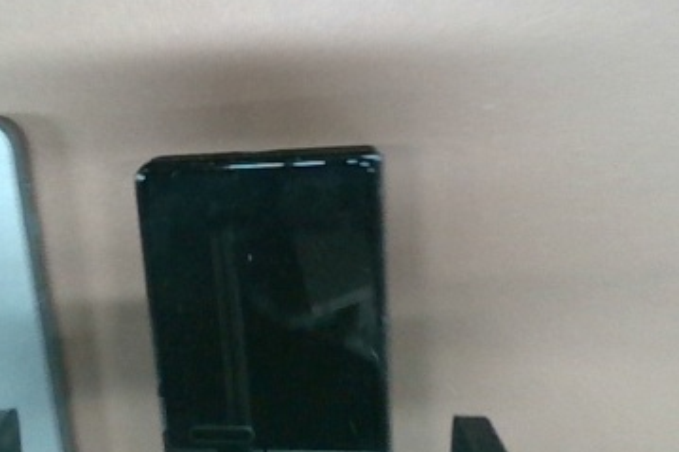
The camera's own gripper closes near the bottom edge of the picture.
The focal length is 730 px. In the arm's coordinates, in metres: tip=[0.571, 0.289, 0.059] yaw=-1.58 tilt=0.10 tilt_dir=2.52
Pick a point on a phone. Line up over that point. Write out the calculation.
Phone: at (269, 371)
Spot straight below the gripper: (263, 337)
Offset right in the picture ≈ 0.002 m
Offset up in the picture ≈ -0.011 m
Picture right, in the arm's axes = (cos(yaw), sin(yaw)) = (cos(-1.58), sin(-1.58)) = (-0.009, -1.000)
Picture up, in the arm's axes = (-sin(yaw), cos(yaw)) = (1.000, -0.009)
Move = offset right × picture right + offset up × picture up = 0.002 × (-0.009, -1.000) + (-0.011) × (1.000, -0.009) = (-0.011, -0.002) m
Target = tip + move = (0.571, 0.289) + (-0.011, -0.002) = (0.560, 0.287) m
Length of the move = √((-0.011)² + (-0.002)²) = 0.011 m
Lined up to begin with (within 0.02 m)? 0.011 < 0.02, so yes
